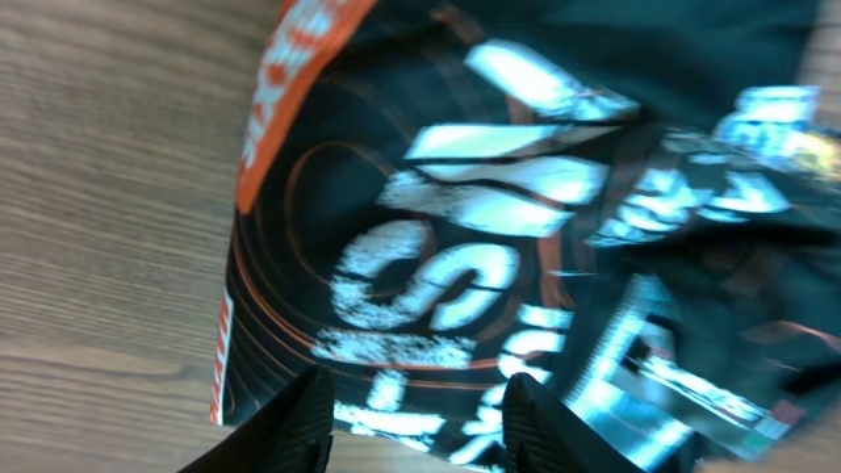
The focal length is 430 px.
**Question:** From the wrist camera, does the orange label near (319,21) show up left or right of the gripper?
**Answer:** left

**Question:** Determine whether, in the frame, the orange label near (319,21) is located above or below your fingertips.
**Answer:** above

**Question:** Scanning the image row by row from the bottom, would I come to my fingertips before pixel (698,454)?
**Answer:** no

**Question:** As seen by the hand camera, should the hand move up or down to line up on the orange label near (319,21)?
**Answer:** up

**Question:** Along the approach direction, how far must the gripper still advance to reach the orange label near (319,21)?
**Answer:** 2.3 in

